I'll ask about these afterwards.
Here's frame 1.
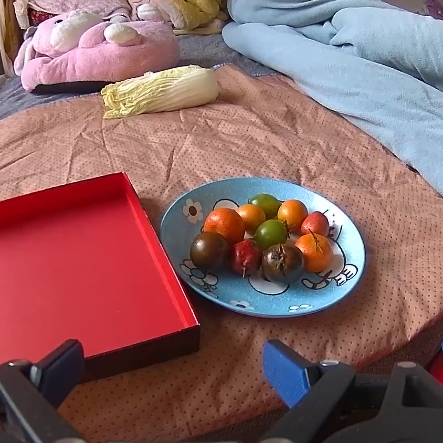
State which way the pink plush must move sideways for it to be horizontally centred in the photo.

Right.

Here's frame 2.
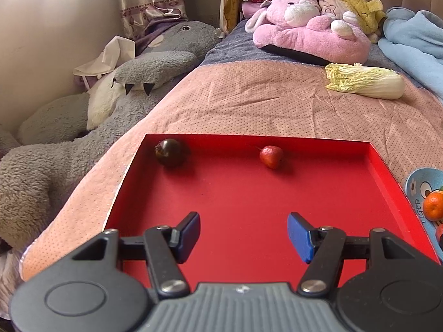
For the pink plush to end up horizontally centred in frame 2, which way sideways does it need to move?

Left.

